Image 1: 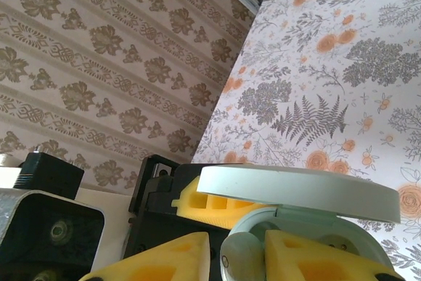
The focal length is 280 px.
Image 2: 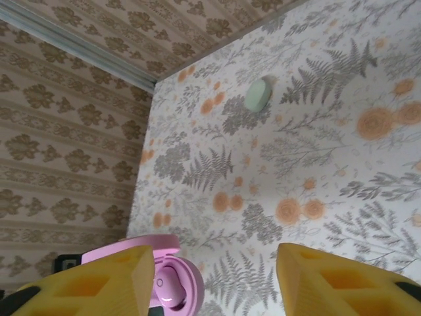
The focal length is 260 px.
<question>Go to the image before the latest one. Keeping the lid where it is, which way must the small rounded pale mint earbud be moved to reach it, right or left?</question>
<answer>Right</answer>
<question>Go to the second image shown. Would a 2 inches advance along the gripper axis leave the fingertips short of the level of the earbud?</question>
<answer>Nope</answer>
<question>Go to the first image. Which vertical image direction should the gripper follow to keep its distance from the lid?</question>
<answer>Down</answer>
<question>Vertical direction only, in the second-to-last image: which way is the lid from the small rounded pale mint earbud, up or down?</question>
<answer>Up</answer>
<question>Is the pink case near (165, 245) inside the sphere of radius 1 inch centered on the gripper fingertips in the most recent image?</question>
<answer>Nope</answer>
